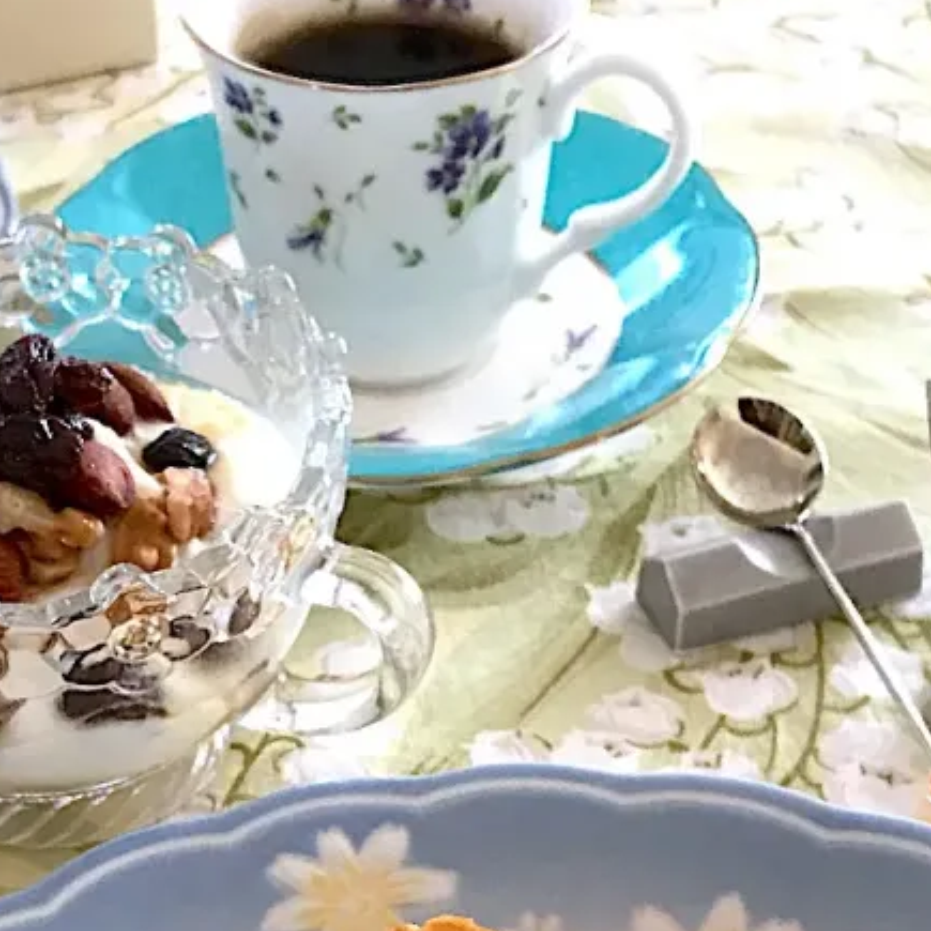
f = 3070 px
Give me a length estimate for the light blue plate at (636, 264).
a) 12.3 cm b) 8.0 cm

a

